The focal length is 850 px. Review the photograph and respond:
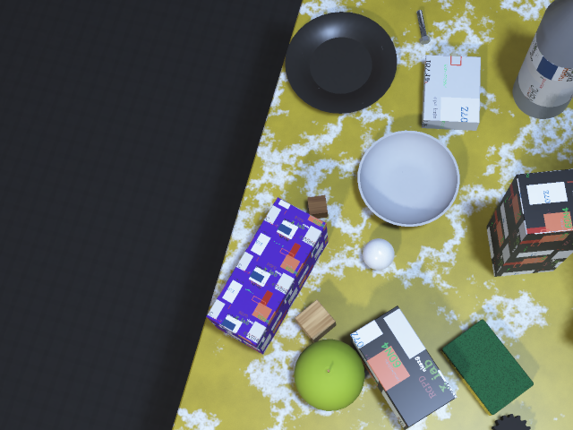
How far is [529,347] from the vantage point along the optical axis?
3.432 ft

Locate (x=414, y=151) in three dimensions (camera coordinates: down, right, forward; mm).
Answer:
(-83, 167, 1117)

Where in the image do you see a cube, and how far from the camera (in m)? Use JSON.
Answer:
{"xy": [318, 206], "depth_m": 1.091}

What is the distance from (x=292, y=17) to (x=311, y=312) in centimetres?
115.6

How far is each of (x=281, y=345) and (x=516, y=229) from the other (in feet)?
1.079

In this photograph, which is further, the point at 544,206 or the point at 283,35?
the point at 283,35

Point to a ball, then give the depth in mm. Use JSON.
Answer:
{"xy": [378, 253], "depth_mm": 1052}

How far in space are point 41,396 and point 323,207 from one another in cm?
101.2

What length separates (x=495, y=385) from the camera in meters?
1.010

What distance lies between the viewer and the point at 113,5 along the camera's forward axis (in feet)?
6.820

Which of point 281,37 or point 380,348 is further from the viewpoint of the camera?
point 281,37

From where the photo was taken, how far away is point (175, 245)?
1.896 m

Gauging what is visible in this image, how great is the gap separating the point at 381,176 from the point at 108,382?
0.959 m

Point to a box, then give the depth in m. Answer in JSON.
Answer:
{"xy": [401, 367], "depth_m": 0.979}

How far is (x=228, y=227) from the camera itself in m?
1.899

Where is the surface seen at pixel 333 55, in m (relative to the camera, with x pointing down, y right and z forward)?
(-0.220, 0.065, 1.171)

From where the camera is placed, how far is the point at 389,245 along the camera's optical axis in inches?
41.73

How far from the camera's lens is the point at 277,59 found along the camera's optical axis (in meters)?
2.006

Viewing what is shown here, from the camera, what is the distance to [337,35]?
1.178 metres
